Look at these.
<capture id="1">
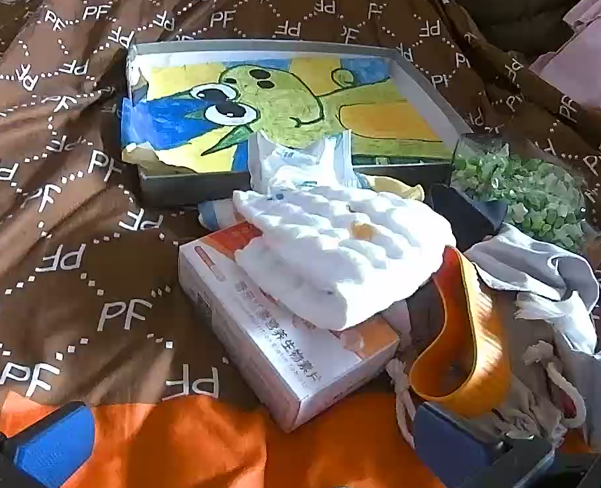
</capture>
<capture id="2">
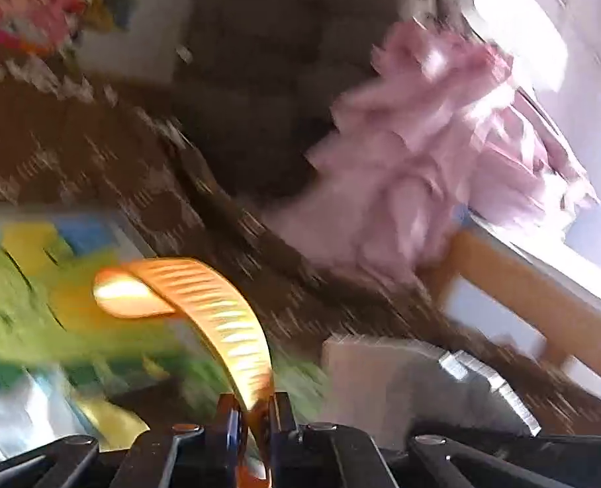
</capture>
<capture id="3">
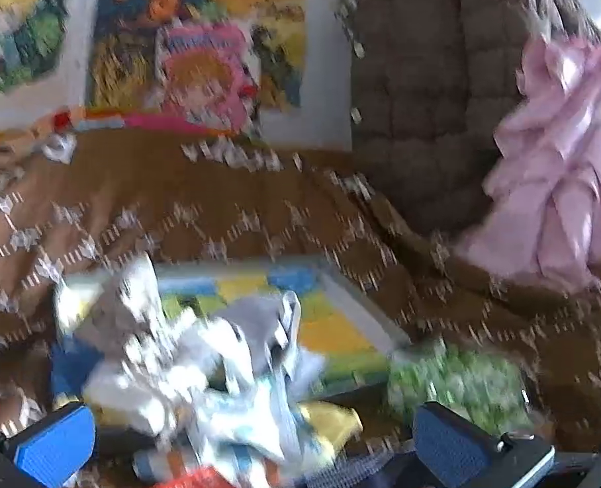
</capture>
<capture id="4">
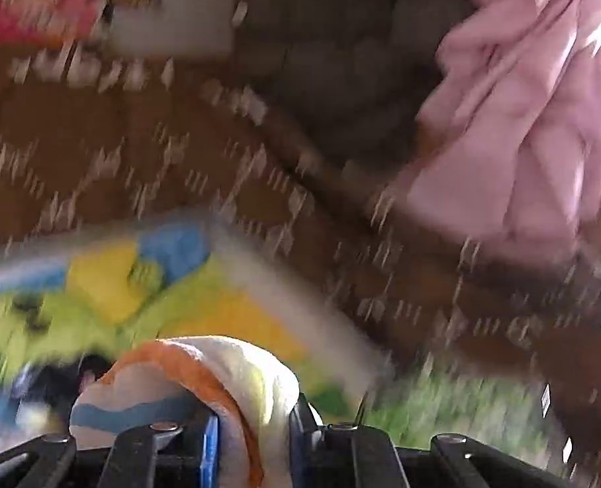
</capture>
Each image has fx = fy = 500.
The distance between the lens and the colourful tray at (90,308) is 0.37 m.
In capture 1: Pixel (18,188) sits 0.35 m from the camera.
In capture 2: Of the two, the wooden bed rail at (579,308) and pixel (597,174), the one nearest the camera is the wooden bed rail at (579,308).
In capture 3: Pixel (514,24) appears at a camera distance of 0.75 m.
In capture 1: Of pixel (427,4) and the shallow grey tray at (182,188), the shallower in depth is the shallow grey tray at (182,188).
